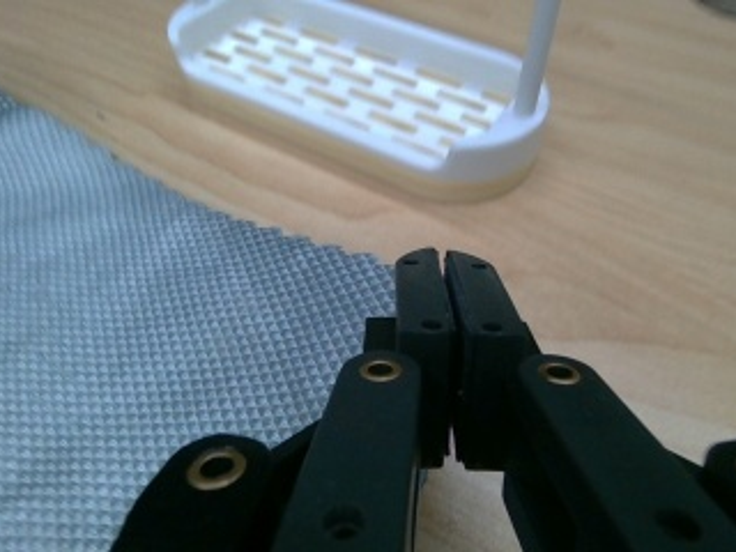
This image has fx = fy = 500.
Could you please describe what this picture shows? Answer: A closed black gripper is held above a wooden-looking surface, with a textured blue-grey cloth on the left and a white slotted tray with an upright post behind it.
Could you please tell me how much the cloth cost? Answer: Sorry, I can't tell from the photo.
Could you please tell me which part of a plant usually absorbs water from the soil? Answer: The roots.
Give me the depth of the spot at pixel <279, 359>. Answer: 13.6 cm
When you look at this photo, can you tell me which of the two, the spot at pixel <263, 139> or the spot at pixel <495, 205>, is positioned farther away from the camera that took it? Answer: The spot at pixel <263, 139>
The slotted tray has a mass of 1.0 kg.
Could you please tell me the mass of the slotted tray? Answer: 1.0 kg
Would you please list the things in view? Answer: A black gripper, a cloth, a slotted tray with a post, and a wooden-looking surface.
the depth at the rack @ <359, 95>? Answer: 20.3 cm
